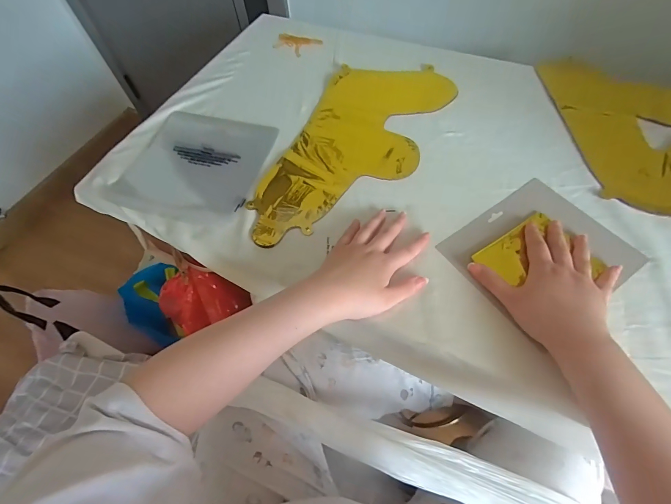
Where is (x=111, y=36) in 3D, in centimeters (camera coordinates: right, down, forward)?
(-93.9, -90.2, 139.5)

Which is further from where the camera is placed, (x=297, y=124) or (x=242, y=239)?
(x=297, y=124)

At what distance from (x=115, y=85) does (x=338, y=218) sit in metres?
2.118

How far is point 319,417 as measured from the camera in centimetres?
48.5

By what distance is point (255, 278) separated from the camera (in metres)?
0.425

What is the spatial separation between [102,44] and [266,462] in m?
1.827

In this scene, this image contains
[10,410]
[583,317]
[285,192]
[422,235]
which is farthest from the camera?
[10,410]

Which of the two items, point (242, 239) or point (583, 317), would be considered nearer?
point (583, 317)

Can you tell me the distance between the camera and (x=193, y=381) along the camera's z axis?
1.070 ft

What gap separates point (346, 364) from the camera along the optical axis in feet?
1.830

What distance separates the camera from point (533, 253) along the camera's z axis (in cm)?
39.1

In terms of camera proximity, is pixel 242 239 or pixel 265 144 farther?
pixel 265 144

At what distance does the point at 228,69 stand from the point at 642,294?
74.6 centimetres

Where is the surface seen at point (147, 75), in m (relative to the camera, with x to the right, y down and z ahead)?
(-0.870, -0.815, 1.540)

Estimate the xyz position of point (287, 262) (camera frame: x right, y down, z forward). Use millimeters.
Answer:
(-62, 14, 430)

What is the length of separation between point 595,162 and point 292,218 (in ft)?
1.459

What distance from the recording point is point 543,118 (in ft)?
1.719

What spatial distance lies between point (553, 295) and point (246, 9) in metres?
1.131

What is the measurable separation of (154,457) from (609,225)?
56.7cm

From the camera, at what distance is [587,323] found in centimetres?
32.6

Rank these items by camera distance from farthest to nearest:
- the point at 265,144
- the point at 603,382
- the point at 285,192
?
the point at 265,144 → the point at 285,192 → the point at 603,382

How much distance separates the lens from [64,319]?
3.219 ft

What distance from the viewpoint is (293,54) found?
0.671m
